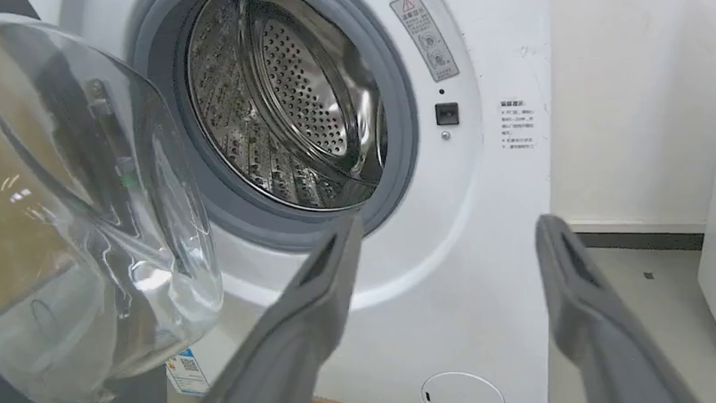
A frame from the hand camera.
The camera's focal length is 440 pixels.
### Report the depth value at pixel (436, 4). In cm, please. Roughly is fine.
37

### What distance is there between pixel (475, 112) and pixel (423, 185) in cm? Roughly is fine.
10

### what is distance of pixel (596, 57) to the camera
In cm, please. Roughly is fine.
75

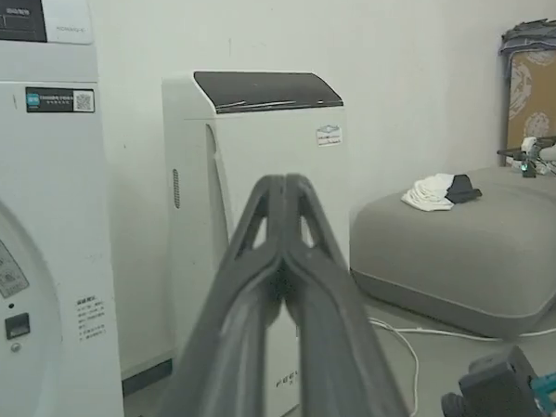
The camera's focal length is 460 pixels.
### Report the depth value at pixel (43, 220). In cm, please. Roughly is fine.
46

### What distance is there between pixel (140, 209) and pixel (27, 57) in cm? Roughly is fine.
67

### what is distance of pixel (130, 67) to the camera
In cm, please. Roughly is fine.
101

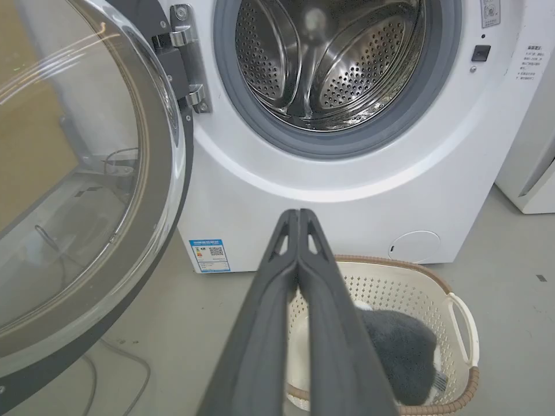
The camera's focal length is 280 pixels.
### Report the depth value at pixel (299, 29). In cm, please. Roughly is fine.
67

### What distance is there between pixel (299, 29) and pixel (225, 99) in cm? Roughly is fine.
39

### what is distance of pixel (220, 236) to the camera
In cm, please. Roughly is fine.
59

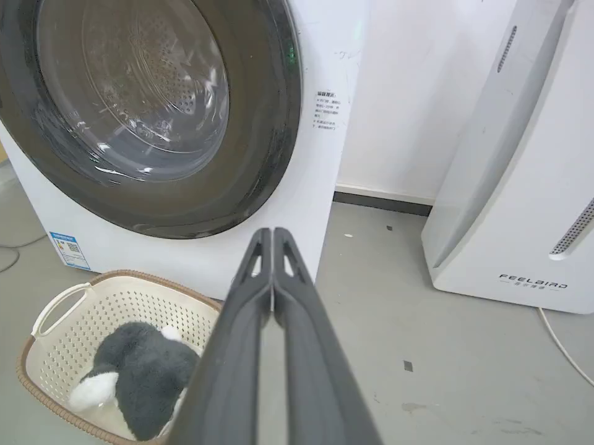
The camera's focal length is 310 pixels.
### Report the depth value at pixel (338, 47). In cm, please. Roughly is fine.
34

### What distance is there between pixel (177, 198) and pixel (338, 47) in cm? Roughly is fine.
31

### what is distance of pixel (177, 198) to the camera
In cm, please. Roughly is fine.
46

